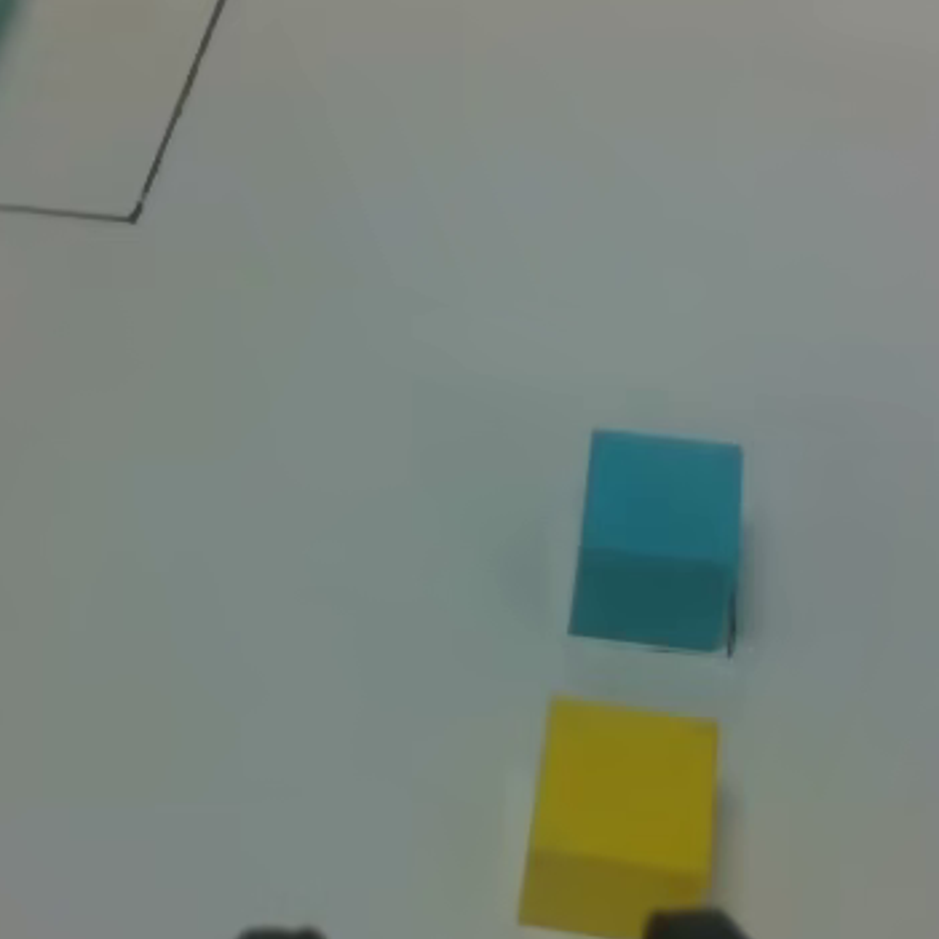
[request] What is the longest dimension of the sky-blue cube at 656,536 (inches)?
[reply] Somewhere around 2.2in.
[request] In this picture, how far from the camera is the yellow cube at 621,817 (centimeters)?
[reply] Approximately 36.3cm.
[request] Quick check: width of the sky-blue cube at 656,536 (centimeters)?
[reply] About 4.0cm across.
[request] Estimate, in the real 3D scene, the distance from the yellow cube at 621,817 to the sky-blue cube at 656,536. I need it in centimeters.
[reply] That's roughly 8.2cm.
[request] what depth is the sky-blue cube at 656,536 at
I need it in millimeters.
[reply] About 411mm.
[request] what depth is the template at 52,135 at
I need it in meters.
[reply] Somewhere near 0.587m.
